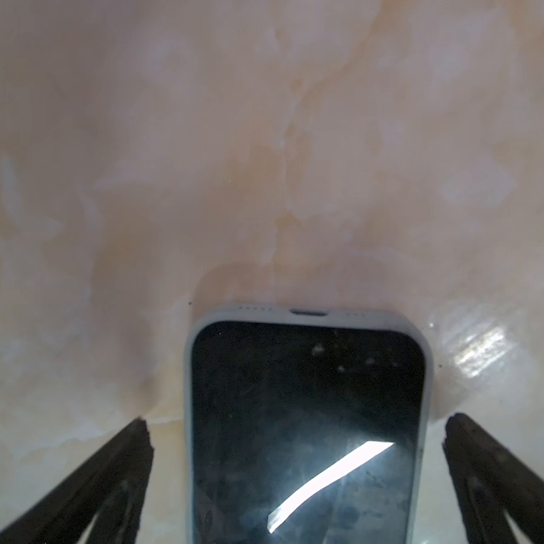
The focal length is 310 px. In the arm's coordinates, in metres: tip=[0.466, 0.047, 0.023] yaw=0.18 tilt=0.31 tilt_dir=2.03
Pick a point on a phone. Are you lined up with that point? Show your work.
Phone: at (306, 400)
Spot straight below the gripper: (294, 426)
Gap right in the image ≈ 0.004 m
Gap up in the image ≈ 0.008 m
Image right, in the arm's axes = (cos(yaw), sin(yaw)) = (cos(0.18), sin(0.18)) = (0.984, 0.179)
Image up, in the arm's axes = (-sin(yaw), cos(yaw)) = (-0.179, 0.984)
Move = gap right × image right + gap up × image up = 0.004 × (0.984, 0.179) + 0.008 × (-0.179, 0.984) = (0.003, 0.009) m
New position = tip + move = (0.466, 0.047) + (0.003, 0.009) = (0.469, 0.056) m
Length of the move = √(0.003² + 0.009²) = 0.009 m
Lined up (within 0.02 m)? 0.009 < 0.02, so yes
